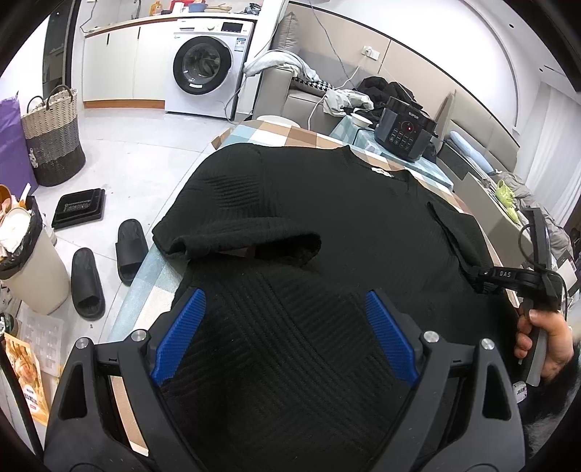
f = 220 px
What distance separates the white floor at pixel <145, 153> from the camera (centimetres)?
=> 120.3 cm, roughly.
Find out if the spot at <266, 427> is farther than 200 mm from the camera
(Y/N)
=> N
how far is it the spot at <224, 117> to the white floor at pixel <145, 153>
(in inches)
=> I'd say 32.9 in.
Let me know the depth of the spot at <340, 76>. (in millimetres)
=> Close to 1947 mm.
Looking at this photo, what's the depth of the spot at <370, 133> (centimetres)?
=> Maybe 115.2 cm.
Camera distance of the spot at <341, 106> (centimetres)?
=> I'd say 139.4 cm.
